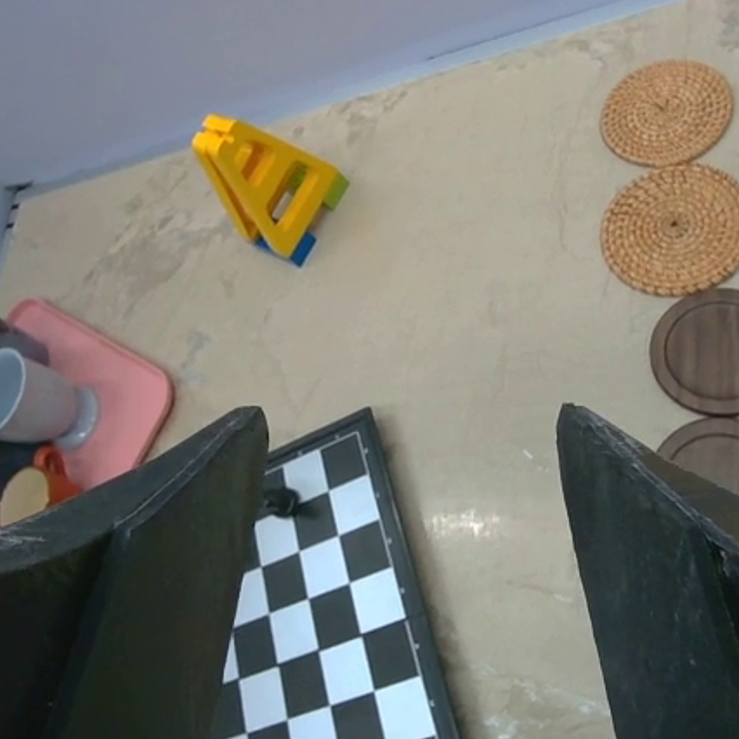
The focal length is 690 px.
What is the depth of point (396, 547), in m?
0.487
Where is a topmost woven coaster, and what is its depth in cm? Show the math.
Pixel: (665, 115)
Edges: (602, 113), (731, 113)
Apparent span = 731 − 602 = 129 px
Actual span ≈ 9.7 cm
Depth = focal length × actual span ÷ apparent span = 690 × 9.7 ÷ 129 = 51.9 cm
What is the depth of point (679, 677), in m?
0.081
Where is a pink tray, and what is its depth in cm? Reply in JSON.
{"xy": [132, 389], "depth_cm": 68.0}
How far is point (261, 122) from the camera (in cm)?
74.9
